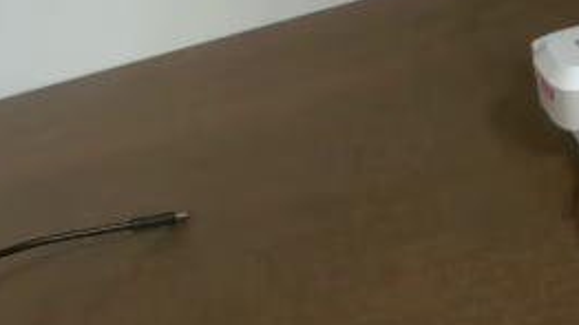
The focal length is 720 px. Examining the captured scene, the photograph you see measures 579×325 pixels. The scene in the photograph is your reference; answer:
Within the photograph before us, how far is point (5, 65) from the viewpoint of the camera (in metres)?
0.638

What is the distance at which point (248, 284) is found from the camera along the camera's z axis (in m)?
0.368

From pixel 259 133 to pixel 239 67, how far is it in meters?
0.109

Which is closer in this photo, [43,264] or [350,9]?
[43,264]

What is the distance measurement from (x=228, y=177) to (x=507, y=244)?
18.0 centimetres

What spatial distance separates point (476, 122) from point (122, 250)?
21.9cm

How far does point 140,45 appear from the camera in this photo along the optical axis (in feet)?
2.066

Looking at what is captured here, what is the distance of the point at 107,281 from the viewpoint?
0.402 m

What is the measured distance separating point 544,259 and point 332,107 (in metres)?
0.197

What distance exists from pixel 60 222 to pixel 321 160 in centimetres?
17.1

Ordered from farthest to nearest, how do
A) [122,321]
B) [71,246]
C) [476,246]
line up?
[71,246], [122,321], [476,246]

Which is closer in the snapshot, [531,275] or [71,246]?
[531,275]

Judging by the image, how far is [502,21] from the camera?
51.1 centimetres

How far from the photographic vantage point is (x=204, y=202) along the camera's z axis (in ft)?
1.432

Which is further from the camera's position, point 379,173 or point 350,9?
point 350,9

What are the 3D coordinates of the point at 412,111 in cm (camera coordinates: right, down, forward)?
(7.8, -3.3, 45.1)

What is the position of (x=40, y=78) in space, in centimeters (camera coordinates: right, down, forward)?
(-22.3, -7.6, 64.7)

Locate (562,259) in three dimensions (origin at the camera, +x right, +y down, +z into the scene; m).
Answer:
(0.122, 0.043, 0.322)

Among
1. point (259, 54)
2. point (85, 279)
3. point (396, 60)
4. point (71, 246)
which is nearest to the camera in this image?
point (85, 279)

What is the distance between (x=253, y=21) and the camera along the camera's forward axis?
61.9 centimetres

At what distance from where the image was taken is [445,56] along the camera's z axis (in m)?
0.496

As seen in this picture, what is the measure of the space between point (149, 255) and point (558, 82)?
0.236m

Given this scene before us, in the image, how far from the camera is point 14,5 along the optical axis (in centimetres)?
60.6
